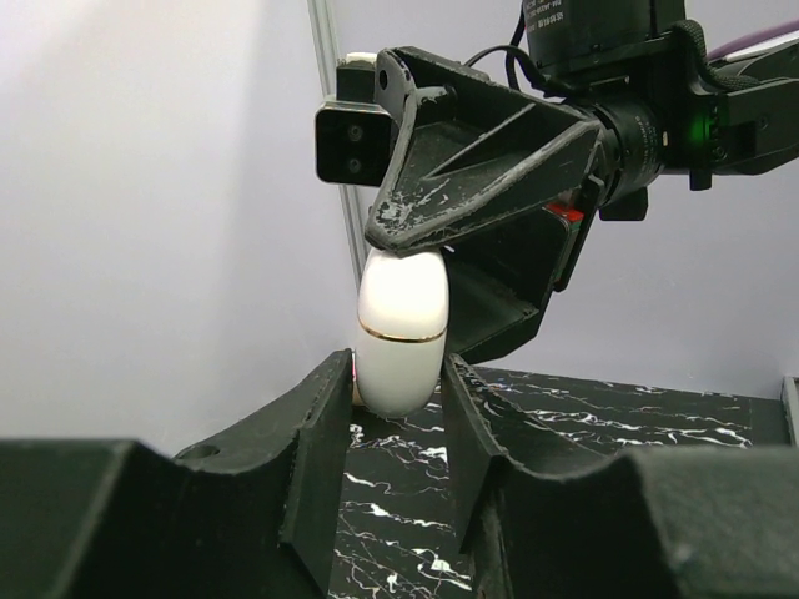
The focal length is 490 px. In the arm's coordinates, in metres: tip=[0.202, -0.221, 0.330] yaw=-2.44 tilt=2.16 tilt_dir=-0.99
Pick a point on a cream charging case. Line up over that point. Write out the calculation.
Cream charging case: pixel (403, 298)
Spot straight below the gripper: (395, 367)
Offset right in the picture ≈ 0.007 m
Offset up in the picture ≈ -0.024 m (as if seen from straight overhead; perspective puts the point's pixel above the landing spot)
Picture right, in the arm's axes = (cos(yaw), sin(yaw)) = (cos(-2.44), sin(-2.44)) = (-0.764, -0.645)
Picture up, in the arm's axes = (-sin(yaw), cos(yaw)) = (0.645, -0.764)
Move = offset right × picture right + offset up × picture up = 0.007 × (-0.764, -0.645) + (-0.024) × (0.645, -0.764) = (-0.021, 0.014) m
New position = tip + move = (0.202, -0.221) + (-0.021, 0.014) = (0.181, -0.207) m
Distance to move = √((-0.021)² + 0.014²) = 0.025 m
Lined up before moving (within 0.02 m)? 0.025 ≥ 0.02, so no
